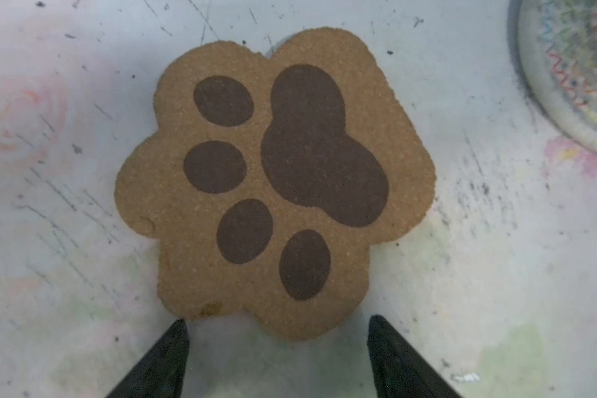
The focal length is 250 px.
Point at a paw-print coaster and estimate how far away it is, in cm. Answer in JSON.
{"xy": [281, 172], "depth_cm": 10.1}
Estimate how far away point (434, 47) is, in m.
0.113
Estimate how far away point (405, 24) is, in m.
0.113
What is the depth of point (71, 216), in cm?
10.3
